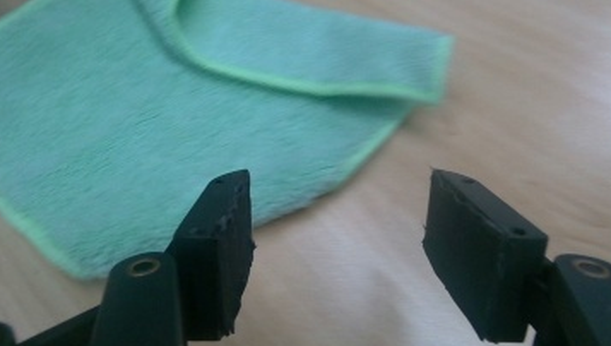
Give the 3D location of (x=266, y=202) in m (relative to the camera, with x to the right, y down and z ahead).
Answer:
(-0.018, 0.014, 0.172)

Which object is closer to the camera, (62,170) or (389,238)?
(389,238)

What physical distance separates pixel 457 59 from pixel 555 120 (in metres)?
0.059

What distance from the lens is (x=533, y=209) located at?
0.162 m

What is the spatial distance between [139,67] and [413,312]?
19.7 cm

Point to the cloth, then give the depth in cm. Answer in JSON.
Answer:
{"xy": [142, 117], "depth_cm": 20.2}

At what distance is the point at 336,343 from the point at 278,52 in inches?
6.19

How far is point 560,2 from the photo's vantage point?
8.72 inches

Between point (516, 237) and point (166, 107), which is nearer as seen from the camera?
point (516, 237)

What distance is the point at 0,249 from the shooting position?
17.2 cm

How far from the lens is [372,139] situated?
185 millimetres

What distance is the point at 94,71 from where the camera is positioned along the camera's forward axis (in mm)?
222

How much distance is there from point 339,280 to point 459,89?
118 millimetres

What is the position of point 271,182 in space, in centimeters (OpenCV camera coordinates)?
(-1.6, 0.4, 17.7)

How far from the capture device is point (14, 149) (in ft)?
0.650

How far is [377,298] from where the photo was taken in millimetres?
149

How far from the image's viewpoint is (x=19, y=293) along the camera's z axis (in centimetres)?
16.1

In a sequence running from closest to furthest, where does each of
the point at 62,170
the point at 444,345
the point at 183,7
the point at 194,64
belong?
the point at 444,345, the point at 62,170, the point at 194,64, the point at 183,7
